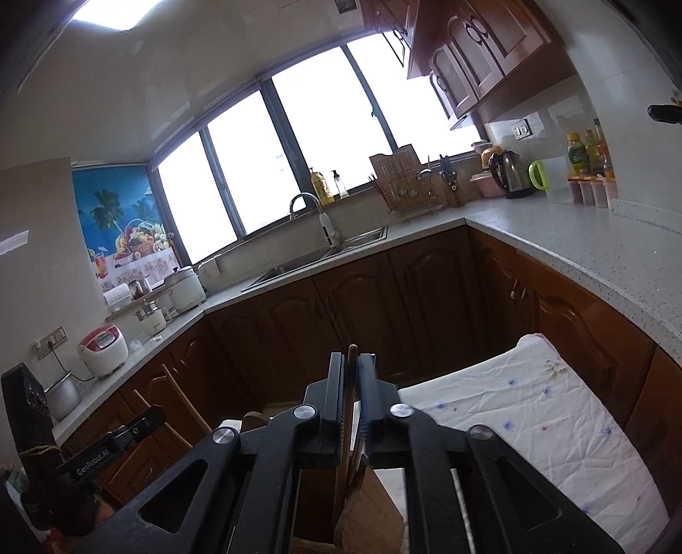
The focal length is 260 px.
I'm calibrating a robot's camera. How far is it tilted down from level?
13°.

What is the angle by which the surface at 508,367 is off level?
0°.

